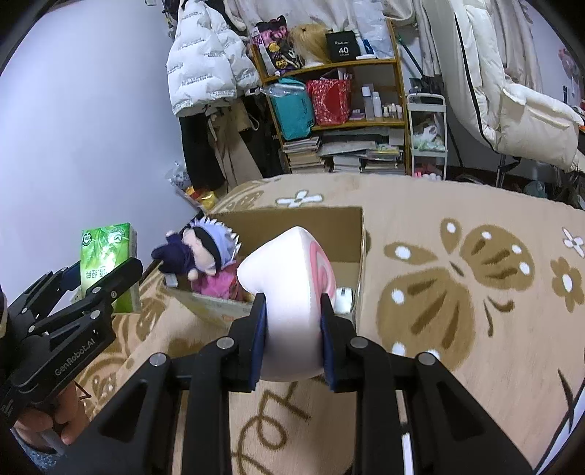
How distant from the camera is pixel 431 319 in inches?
9.55

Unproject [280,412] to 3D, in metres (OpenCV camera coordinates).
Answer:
(-0.013, 0.200, 0.210)

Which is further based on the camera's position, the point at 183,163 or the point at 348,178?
the point at 183,163

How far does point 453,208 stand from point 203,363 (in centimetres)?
49.7

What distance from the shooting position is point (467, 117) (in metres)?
0.537

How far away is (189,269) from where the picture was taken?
0.238m

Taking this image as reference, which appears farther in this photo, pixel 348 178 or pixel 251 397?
pixel 348 178

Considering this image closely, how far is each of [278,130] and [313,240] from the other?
1168 millimetres

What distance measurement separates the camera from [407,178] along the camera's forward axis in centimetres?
50.3

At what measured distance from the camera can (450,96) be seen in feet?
2.091

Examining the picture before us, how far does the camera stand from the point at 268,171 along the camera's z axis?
1.305 metres

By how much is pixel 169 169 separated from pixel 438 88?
4.895 feet

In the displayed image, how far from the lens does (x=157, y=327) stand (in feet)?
1.116

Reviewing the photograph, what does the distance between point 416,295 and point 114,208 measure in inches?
50.63

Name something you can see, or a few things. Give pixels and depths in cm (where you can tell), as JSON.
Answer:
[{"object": "squishy pink-swirl cushion", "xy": [293, 307], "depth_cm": 10.0}, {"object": "doll", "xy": [199, 252], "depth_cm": 24.7}, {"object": "rug", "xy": [475, 347]}, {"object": "cardboard box", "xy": [351, 234], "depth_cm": 30.1}]

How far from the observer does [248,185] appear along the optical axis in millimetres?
714

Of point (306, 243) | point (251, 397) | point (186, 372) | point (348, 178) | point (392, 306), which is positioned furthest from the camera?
point (348, 178)

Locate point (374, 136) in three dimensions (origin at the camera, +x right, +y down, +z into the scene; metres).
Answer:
(0.441, -0.568, 1.057)
